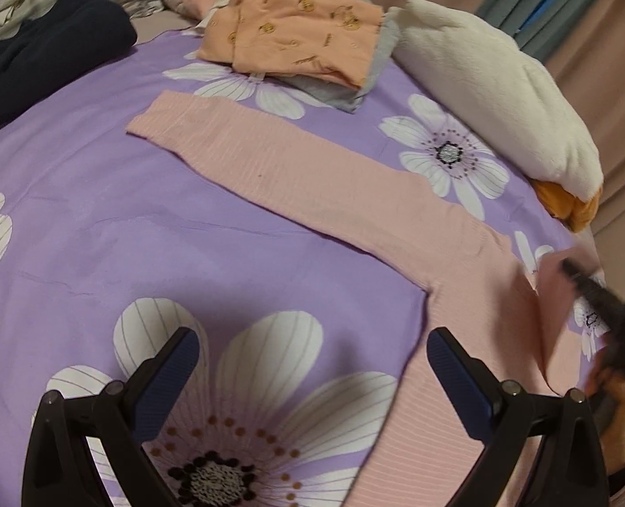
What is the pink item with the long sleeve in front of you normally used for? It is normally worn as clothing on the upper body.
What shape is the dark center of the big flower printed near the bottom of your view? The center of that flower is round.
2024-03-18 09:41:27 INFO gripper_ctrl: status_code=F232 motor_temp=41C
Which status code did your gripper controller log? Your gripper controller logged status code F232.
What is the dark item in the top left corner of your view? A dark piece of fabric or clothing
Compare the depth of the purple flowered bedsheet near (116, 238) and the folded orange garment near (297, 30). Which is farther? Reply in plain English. Ranking the purple flowered bedsheet near (116, 238) and the folded orange garment near (297, 30) by depth, the farther comes out as the folded orange garment.
